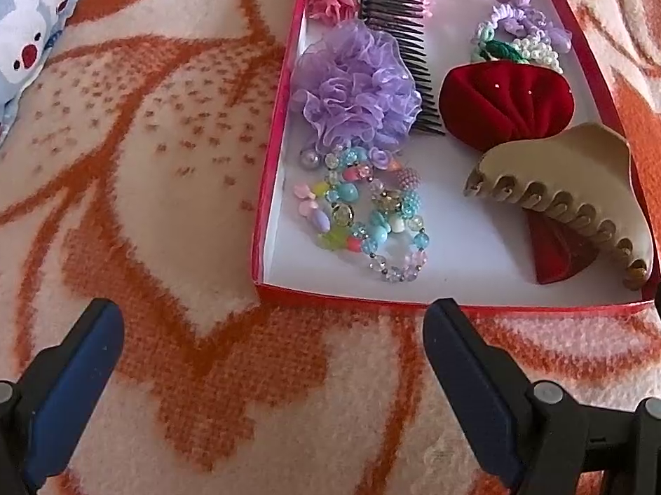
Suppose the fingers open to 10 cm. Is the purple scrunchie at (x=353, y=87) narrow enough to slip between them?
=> Yes
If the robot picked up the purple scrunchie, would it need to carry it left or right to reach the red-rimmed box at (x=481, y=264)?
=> Right
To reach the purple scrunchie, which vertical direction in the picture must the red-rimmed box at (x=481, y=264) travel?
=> Up
